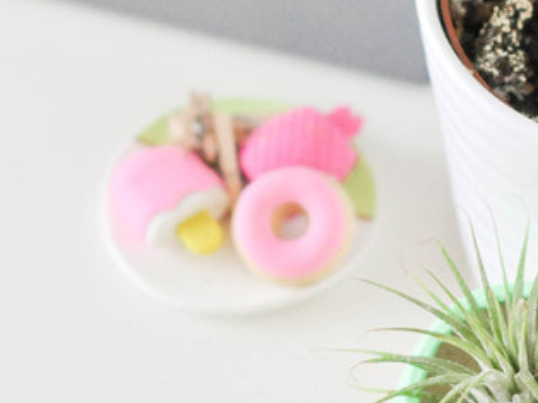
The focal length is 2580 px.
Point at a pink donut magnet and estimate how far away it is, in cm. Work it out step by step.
Location: (294, 224)
Endpoints: (233, 233), (352, 214)
Apparent size = √((352 − 233)² + (233 − 214)²) = 121 px
True size ≈ 3.5 cm
Distance from the camera = focal length × true size ÷ apparent size = 2580 × 3.5 ÷ 121 = 74.6 cm
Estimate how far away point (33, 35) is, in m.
0.828
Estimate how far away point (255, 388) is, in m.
0.724
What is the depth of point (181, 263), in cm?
75.4
